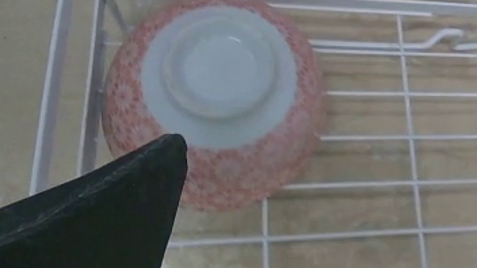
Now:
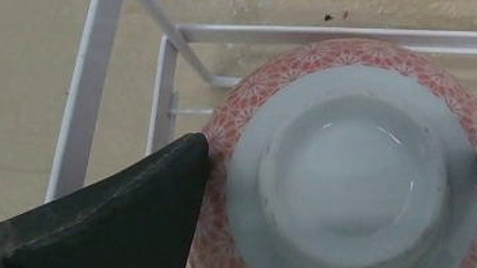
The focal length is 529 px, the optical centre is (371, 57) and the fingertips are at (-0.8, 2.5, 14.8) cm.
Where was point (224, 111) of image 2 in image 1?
[136, 35]
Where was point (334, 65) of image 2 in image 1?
[207, 6]
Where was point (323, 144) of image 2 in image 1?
[200, 50]
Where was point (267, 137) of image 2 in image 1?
[165, 47]
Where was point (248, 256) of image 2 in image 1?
[155, 114]
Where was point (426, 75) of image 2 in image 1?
[266, 12]
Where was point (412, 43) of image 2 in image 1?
[274, 2]
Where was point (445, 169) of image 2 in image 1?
[273, 61]
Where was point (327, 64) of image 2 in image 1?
[203, 5]
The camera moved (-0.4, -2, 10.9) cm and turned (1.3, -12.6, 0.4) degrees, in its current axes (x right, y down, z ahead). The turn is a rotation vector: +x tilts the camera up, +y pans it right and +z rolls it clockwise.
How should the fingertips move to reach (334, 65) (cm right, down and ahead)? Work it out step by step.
Same point in image 1: (207, 6)
Lens distortion: small
Without the rotation = (207, 6) rotated by (-1.3, 12.6, -0.4) degrees = (328, 21)
Shift in y = 21 - 65 = -44 px
Pixels from centre = 21 - 57 = -36 px
Depth = (focal length * move down - pixels from centre * move ahead) / shift = (529 * (-2) - (-36) * 10.9) / (-44) = (-1058 - (-392.4)) / (-44) = -665.6 / (-44) = 15.1 cm
Right of the camera = (x - centre x) * depth / focal length = (334 - 371) * 15.1 / 529 = -1.1 cm
Down from the camera = (y - centre y) * depth / focal length = (65 - 57) * 15.1 / 529 = 0.2 cm
Offset = (right, down, depth) - fingertips = (-1.1, 0.2, 15.1) - (-0.8, 2.5, 14.8) = (-0.3, -2.3, 0.3) cm
Would closing now pinch that exact spot? no
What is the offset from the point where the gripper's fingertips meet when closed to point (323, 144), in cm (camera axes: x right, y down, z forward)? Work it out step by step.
Same point in image 1: (200, 50)
Lens distortion: small
Without the rotation = (200, 50) rotated by (-1.3, 12.6, -0.4) degrees = (322, 63)
Shift in y = 63 - 144 = -81 px
Pixels from centre = 63 - 57 = 6 px
Depth = (focal length * move down - pixels from centre * move ahead) / shift = (529 * (-2) - 6 * 10.9) / (-81) = (-1058 - 65.4) / (-81) = -1123.4 / (-81) = 13.9 cm
Right of the camera = (x - centre x) * depth / focal length = (323 - 371) * 13.9 / 529 = -1.3 cm
Down from the camera = (y - centre y) * depth / focal length = (144 - 57) * 13.9 / 529 = 2.3 cm
Offset = (right, down, depth) - fingertips = (-1.3, 2.3, 13.9) - (-0.8, 2.5, 14.8) = (-0.5, -0.2, -0.9) cm
Would closing now pinch that exact spot? yes
